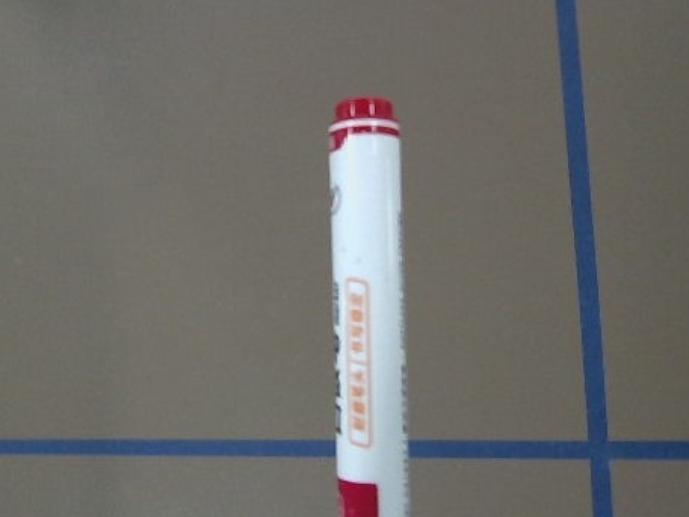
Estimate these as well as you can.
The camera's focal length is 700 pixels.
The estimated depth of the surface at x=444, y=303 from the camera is 38.8 cm.
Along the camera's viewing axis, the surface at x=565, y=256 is 37.4 cm out.
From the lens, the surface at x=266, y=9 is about 39.8 cm away.
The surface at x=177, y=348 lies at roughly 42.2 cm from the camera.
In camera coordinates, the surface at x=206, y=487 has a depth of 42.3 cm.
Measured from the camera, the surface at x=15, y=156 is 43.6 cm away.
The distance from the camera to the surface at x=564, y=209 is 37.3 cm.
